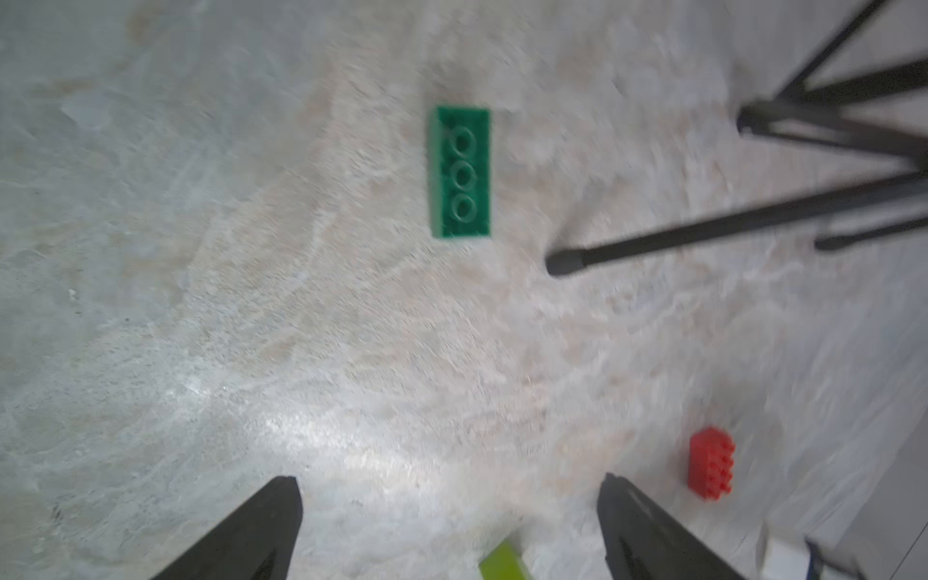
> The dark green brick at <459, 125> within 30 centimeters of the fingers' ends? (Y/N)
Y.
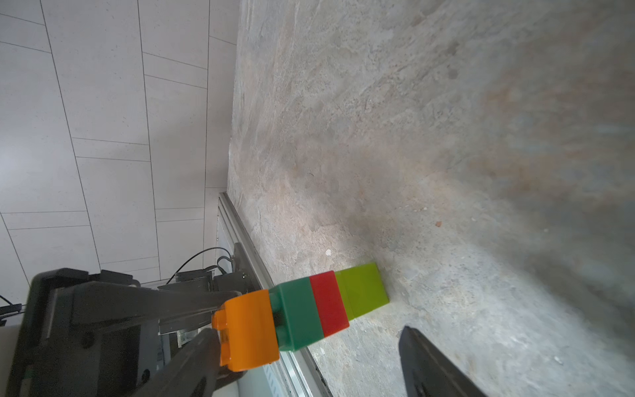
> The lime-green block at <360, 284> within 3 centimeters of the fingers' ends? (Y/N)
N.
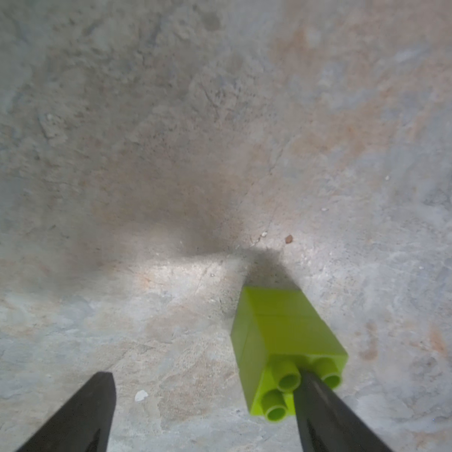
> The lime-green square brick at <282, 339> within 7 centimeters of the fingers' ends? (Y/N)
Y.
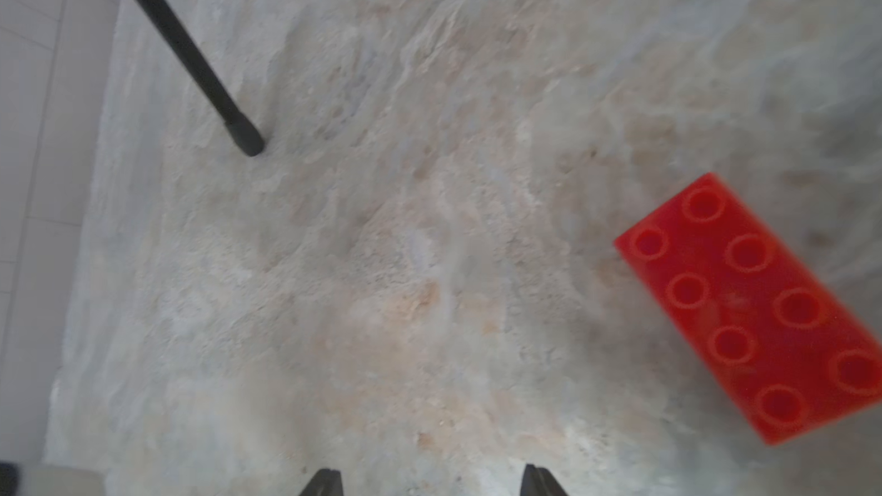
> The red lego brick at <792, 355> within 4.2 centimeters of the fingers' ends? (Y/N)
N.
